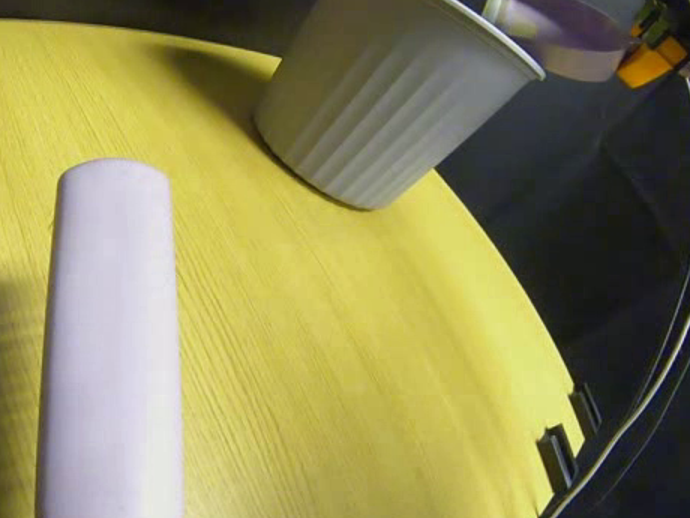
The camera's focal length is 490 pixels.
Operator: Say the depth of the spot at pixel (420, 24). In cm, please. Digits only.
Robot: 31.2
Operator: How far from the spot at pixel (275, 207) is the spot at pixel (420, 24)? In cm, please. Digits only.
Robot: 19.5
Operator: Roughly how far is the spot at pixel (285, 325) from the spot at pixel (342, 425) in the actual scene? In cm, please. Digits only.
Robot: 7.5
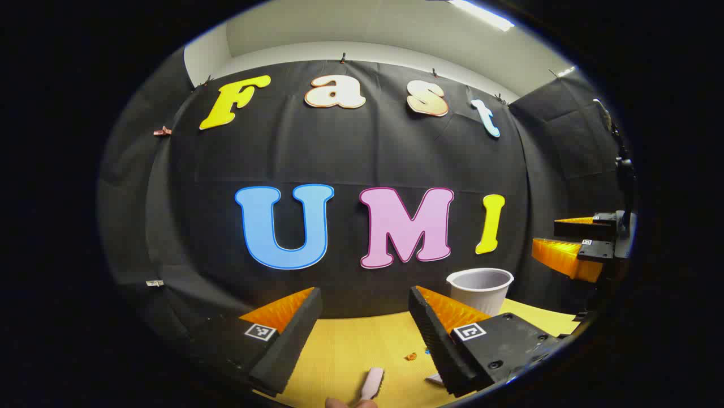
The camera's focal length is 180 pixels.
Operator: Say the depth of the spot at pixel (325, 200). In cm, please. Digits only.
Robot: 50.5
Operator: How far from the spot at pixel (325, 200) is the spot at pixel (241, 148)? In cm, please. Digits only.
Robot: 35.8
Operator: Roughly how far is the spot at pixel (443, 298) from the spot at pixel (404, 226) in the actual scene? In cm, please. Digits only.
Robot: 46.7
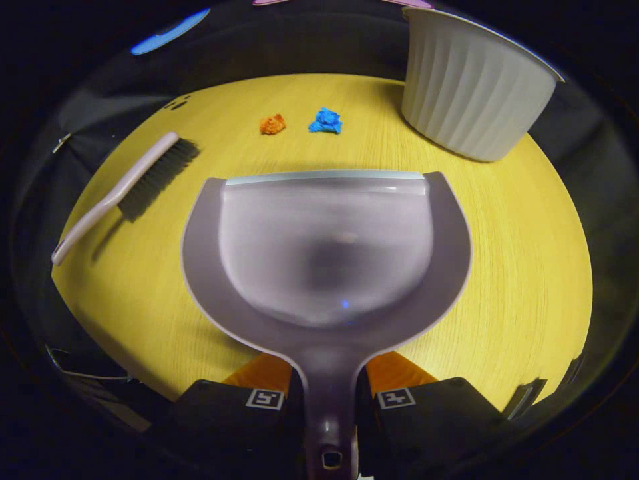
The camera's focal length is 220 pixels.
Operator: Say the depth of the yellow wood-grain desktop seen at (500, 267). In cm, please. Digits only.
Robot: 16.1
Operator: How far from the crumpled orange scrap seen at (273, 124) is the grey plastic dustpan seen at (327, 260)? In cm, please. Digits only.
Robot: 23.8
Operator: Roughly how far is the spot at pixel (275, 324) from the spot at pixel (253, 139) in the actual scene? In cm, please. Digits only.
Robot: 27.2
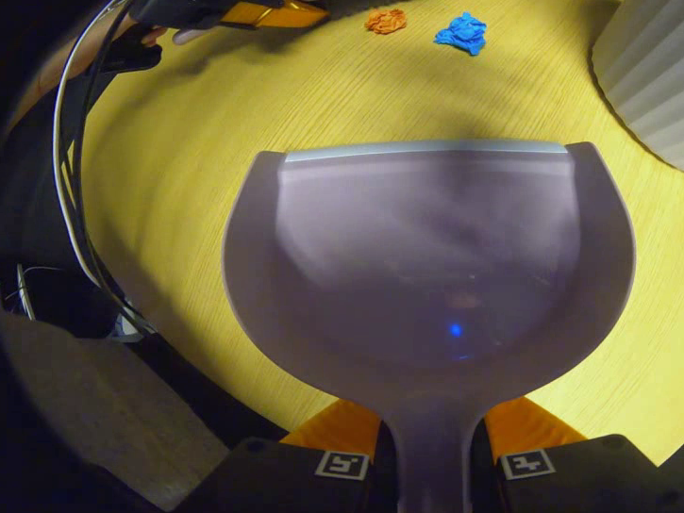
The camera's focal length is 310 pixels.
Operator: Say the depth of the spot at pixel (612, 103). In cm, please. Digits only.
Robot: 13.8
Operator: How far from the blue ball seen at (462, 32) is the orange ball seen at (386, 20)? In cm, please. Digits only.
Robot: 8.2
Operator: Roughly how far is the spot at pixel (621, 390) from the dustpan seen at (429, 258) in the actual scene? In cm, please. Digits only.
Robot: 22.7
